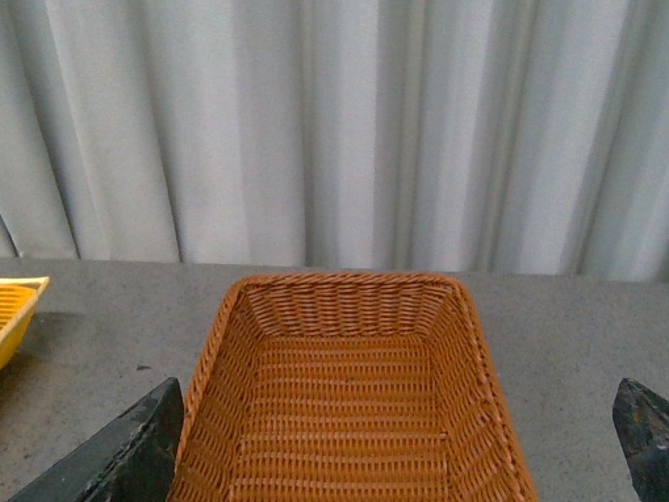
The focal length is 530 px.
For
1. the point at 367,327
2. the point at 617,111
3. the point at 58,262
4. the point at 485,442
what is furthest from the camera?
the point at 58,262

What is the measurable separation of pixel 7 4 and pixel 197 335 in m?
0.418

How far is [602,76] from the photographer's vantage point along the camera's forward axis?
57.5 cm

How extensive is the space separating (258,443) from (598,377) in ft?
1.114

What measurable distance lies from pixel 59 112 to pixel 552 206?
2.030 ft

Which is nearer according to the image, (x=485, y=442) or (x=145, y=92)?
(x=485, y=442)

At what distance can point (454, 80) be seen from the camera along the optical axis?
1.994 ft

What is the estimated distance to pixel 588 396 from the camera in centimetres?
48.8

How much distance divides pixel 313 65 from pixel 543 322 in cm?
39.9

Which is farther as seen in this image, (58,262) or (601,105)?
(58,262)

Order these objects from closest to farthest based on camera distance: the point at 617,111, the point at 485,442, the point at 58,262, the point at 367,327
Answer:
the point at 485,442 < the point at 367,327 < the point at 617,111 < the point at 58,262

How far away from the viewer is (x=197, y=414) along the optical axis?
0.385m

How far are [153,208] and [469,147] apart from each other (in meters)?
0.405

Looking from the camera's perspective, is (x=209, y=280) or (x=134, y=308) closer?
(x=134, y=308)

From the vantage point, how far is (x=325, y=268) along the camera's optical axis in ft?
2.360

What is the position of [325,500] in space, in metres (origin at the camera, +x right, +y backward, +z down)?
(-0.007, -0.379, 0.185)

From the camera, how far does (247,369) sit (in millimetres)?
494

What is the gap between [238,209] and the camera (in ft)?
2.228

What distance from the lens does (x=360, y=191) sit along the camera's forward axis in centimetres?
66.1

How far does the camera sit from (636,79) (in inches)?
23.91

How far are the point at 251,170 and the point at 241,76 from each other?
110 mm

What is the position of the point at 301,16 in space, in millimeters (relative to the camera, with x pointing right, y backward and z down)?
(-36, -587, -258)

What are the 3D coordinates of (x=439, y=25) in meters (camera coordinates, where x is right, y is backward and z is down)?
(0.117, -0.590, -0.251)
